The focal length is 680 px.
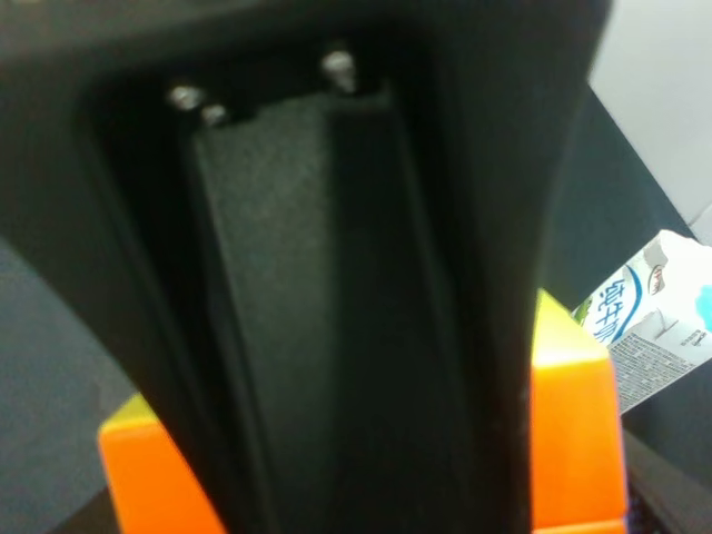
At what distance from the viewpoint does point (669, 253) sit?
1.182 ft

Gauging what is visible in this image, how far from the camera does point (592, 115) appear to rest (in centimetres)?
58.5

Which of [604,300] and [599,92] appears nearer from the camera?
[604,300]

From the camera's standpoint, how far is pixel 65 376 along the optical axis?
0.348 m

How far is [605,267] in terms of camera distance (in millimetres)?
489

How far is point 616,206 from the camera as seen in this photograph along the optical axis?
528 millimetres

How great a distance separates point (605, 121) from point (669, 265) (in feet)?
0.873

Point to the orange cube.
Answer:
(574,412)

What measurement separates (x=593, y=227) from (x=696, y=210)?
0.086 meters

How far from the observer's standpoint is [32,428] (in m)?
0.331

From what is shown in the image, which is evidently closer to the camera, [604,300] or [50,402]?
[50,402]

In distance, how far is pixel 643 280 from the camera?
370 mm

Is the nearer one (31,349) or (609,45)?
(31,349)

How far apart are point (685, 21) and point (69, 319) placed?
0.469 m

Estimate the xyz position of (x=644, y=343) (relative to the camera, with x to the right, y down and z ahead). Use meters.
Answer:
(0.145, 0.038, 0.347)

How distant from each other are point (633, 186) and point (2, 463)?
475 mm

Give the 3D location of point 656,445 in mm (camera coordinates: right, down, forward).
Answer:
(181, 108, 415)

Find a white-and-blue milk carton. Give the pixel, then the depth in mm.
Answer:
[658,322], 337 mm

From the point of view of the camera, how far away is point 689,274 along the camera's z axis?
0.349m
